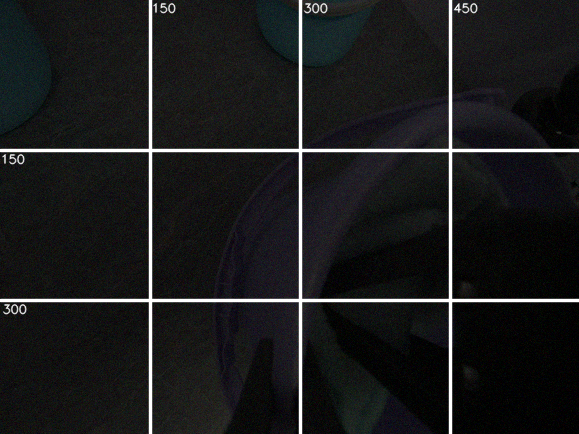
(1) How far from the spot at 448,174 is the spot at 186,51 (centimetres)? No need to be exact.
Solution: Around 40cm, point to point.
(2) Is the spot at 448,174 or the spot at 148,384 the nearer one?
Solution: the spot at 448,174
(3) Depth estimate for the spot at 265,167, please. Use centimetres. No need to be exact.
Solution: Somewhere near 33cm.
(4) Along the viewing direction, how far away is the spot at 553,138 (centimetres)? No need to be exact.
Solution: That's 36cm.
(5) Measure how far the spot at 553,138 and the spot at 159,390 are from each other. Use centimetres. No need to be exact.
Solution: That's roughly 58cm.
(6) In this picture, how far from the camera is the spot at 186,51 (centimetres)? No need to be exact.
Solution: The camera is 35cm from the spot at 186,51.
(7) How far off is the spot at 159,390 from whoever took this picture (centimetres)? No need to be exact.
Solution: It's 23cm away.
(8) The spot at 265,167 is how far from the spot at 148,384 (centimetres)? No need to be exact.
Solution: That's roughly 26cm.
